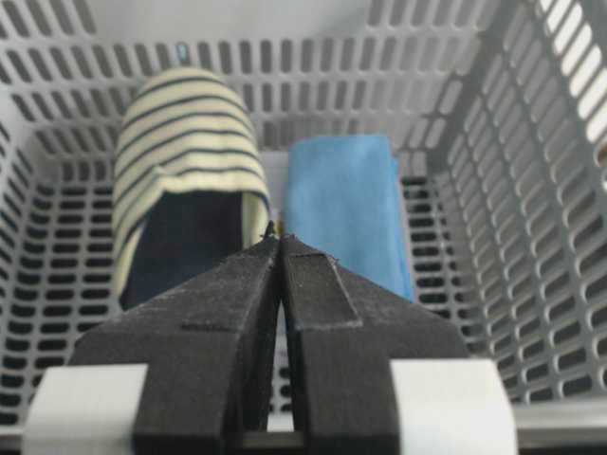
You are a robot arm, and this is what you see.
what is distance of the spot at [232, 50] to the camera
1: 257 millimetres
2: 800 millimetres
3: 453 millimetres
3
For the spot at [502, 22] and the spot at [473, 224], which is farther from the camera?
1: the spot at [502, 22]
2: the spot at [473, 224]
2
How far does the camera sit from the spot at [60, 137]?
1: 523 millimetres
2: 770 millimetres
1
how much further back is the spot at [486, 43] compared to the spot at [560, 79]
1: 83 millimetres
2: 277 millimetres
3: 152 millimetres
1
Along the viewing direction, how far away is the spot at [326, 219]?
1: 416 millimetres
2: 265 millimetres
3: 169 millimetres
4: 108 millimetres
1
